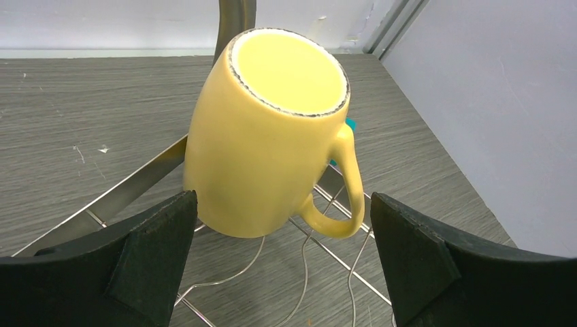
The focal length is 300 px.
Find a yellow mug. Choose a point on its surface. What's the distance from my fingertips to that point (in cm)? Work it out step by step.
Where the fingertips would meet: pixel (283, 200), depth: about 14.9 cm
Yellow mug: pixel (269, 132), depth: about 11.6 cm
Forward = object depth - fingertip depth = 11.6 - 14.9 = -3.3 cm
Right of the fingertips: about -0.5 cm
Down from the fingertips: about -3.1 cm
Straight-line distance = sqrt(forward^2 + right^2 + down^2) = sqrt((-3.3)^2 + (-0.5)^2 + (-3.1)^2) = 4.6 cm
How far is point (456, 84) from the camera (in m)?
0.415
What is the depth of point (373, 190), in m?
0.318
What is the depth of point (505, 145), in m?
0.375
